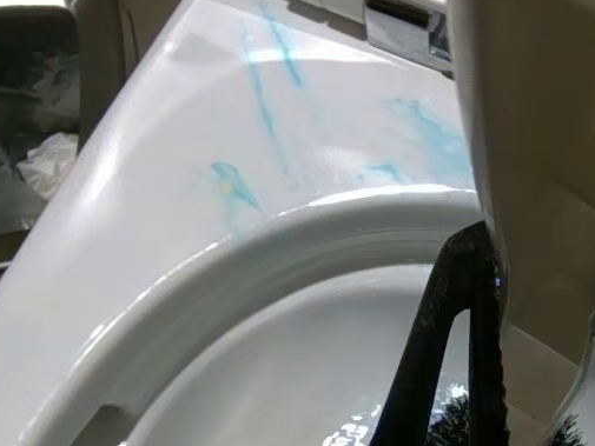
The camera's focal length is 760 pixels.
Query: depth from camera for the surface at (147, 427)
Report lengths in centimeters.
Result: 35.3 centimeters, roughly.
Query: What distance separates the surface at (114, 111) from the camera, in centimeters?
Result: The camera is 35.3 centimeters from the surface at (114, 111).
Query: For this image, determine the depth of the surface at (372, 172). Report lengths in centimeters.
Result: The camera is 31.8 centimeters from the surface at (372, 172).
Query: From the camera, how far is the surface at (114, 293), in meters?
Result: Around 0.316 meters.
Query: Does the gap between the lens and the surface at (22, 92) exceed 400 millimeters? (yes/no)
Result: Yes.
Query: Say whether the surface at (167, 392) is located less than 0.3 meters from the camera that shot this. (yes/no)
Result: No.
